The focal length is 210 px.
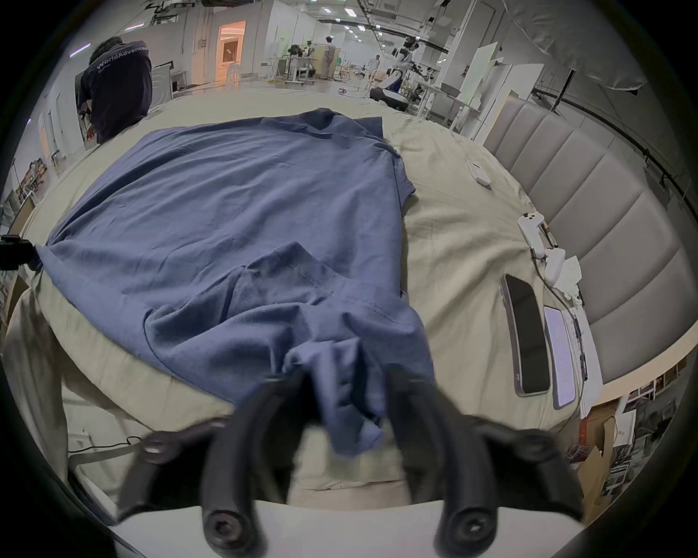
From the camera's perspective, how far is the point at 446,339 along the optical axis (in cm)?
17.0

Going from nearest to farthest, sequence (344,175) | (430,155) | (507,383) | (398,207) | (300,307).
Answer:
(300,307), (507,383), (398,207), (344,175), (430,155)

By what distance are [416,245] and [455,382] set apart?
0.488 feet

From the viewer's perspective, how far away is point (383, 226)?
0.706 feet

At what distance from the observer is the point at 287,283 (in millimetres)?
155

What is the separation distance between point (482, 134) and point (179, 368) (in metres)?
3.691

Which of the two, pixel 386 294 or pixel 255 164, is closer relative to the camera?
pixel 386 294

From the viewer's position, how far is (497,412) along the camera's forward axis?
0.454 ft

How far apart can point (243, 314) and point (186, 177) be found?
244 mm

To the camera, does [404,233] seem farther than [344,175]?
No

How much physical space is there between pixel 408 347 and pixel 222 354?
121mm

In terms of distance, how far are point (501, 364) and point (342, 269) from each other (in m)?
0.194

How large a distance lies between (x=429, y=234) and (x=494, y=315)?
4.98 inches

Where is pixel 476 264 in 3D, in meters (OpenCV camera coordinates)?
(0.163, -0.019, 0.233)

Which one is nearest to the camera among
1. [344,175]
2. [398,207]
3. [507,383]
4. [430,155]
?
[507,383]

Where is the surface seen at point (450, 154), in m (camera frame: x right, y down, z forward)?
(0.288, -0.353, 0.471)

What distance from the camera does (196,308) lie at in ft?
0.408

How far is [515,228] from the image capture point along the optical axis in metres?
0.333

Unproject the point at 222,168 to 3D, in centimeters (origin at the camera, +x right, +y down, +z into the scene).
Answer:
(-18.1, -15.9, 23.1)

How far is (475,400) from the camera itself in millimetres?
143

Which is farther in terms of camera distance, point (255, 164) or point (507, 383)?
point (255, 164)

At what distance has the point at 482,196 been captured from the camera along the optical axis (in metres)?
0.362

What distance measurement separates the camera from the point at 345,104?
577 mm
